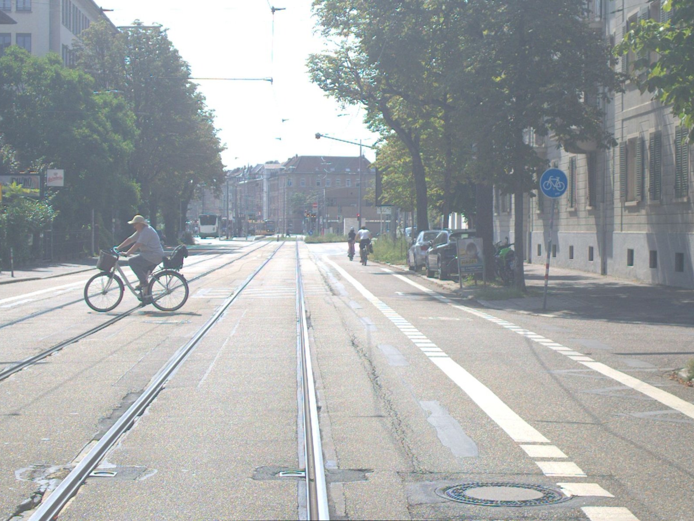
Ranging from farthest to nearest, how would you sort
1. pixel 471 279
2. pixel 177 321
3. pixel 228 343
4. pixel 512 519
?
pixel 471 279
pixel 177 321
pixel 228 343
pixel 512 519

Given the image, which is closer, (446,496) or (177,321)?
(446,496)

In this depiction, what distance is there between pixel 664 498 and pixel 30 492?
367 centimetres

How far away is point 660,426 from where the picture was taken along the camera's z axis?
11976 mm

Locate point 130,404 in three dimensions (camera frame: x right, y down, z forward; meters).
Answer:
(-1.86, 1.22, 12.73)

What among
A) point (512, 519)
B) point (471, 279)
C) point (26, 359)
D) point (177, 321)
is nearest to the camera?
point (512, 519)

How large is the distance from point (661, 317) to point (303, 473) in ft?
63.1

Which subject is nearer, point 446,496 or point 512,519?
point 512,519

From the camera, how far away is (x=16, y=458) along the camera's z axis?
31.6ft

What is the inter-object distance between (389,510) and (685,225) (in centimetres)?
2913

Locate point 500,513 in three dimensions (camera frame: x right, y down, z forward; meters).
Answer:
(0.84, 1.37, 8.12)

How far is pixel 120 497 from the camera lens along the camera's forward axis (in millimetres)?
8515

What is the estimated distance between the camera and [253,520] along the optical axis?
7835mm

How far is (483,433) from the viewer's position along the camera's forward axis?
1106cm

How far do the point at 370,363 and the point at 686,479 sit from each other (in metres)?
7.59

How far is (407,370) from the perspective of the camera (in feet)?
52.6

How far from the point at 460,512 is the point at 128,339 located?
12.1 m

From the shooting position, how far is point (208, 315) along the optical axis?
24917mm

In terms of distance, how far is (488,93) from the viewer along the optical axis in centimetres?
3354

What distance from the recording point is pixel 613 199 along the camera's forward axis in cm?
4569

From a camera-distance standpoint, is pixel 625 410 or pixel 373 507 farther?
pixel 625 410

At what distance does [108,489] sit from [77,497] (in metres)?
0.23

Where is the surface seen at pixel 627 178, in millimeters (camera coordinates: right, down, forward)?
(7947, -2315, 42094)
